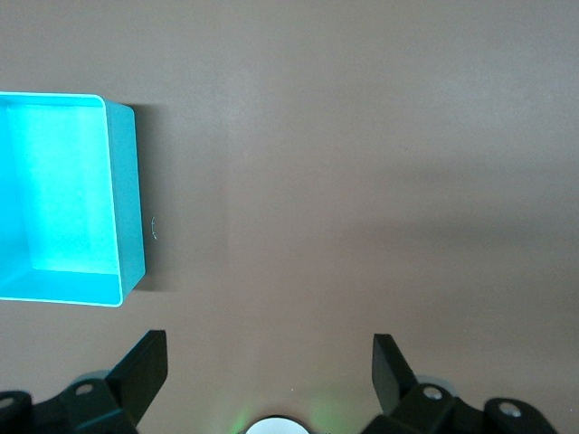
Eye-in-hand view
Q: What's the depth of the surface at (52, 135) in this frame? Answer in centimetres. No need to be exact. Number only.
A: 60
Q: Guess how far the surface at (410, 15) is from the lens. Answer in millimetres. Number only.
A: 530
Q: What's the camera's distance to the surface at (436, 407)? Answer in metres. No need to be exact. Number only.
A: 0.10
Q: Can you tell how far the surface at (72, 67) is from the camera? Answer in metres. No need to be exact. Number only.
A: 0.57
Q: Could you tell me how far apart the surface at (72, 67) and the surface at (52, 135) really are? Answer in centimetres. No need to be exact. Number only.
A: 12
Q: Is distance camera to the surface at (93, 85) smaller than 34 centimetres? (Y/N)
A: N
